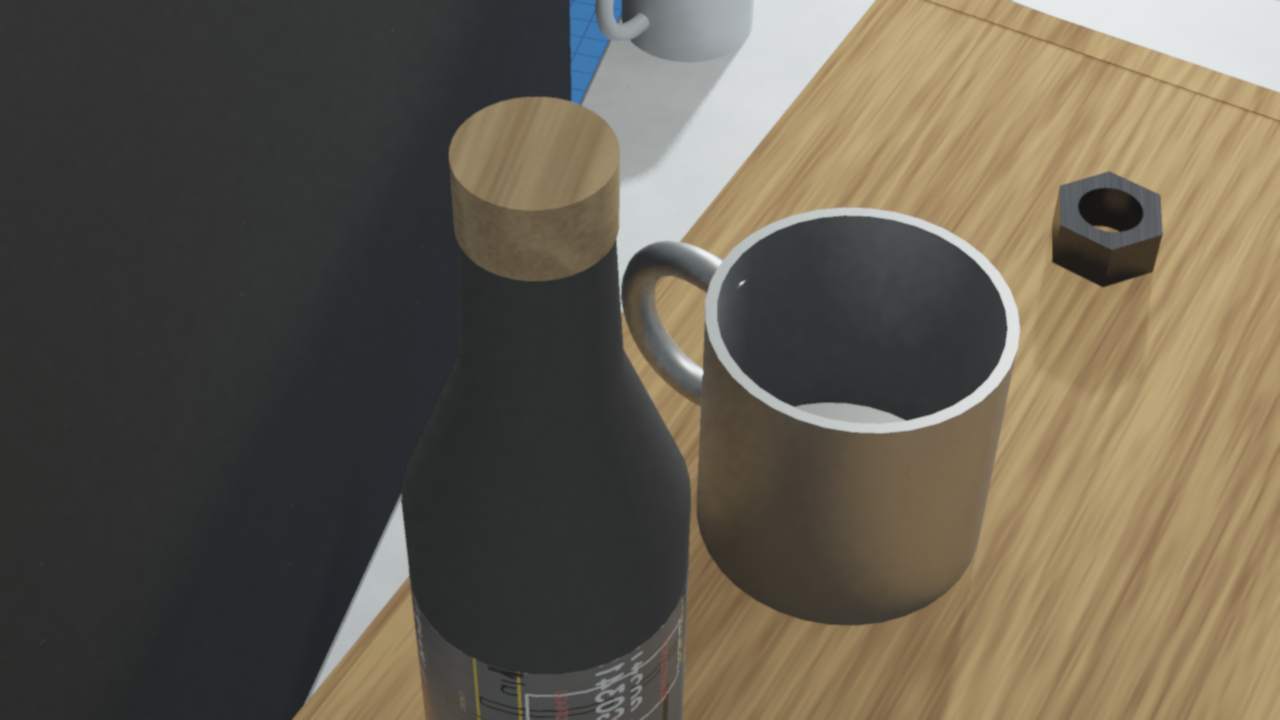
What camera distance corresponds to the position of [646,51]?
1.24 m

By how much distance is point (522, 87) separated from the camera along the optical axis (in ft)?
4.49

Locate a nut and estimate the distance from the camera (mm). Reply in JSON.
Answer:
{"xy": [1111, 211], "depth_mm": 696}

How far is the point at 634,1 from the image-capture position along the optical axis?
122.3 centimetres

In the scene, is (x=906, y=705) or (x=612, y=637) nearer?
(x=612, y=637)

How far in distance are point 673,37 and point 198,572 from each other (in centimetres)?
43.1

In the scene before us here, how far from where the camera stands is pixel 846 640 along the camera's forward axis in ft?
1.93

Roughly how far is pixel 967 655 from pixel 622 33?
0.69 m

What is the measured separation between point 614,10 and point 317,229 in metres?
1.30

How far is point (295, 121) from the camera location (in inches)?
38.85

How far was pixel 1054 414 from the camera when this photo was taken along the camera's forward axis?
2.116 feet

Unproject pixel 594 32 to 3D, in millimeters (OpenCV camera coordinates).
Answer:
(-48, -347, 2274)

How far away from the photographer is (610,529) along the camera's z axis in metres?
0.42

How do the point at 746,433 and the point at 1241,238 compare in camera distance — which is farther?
the point at 1241,238

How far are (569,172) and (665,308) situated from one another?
11.90 inches

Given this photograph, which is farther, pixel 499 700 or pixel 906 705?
pixel 906 705

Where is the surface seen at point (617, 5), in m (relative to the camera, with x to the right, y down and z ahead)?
(-0.024, -0.381, 2.306)

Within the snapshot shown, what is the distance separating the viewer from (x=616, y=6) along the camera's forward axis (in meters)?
2.31
